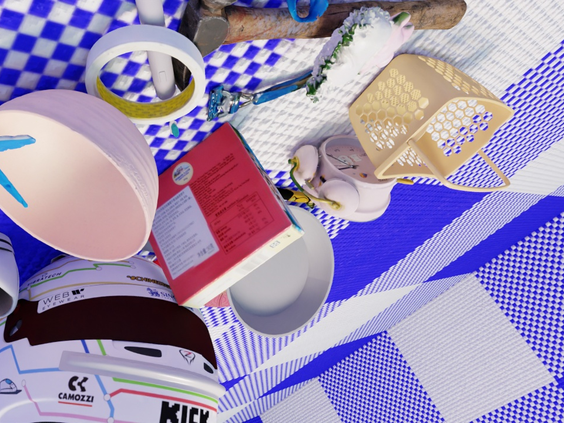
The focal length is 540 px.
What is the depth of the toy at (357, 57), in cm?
48.5
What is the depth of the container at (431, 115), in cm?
64.9
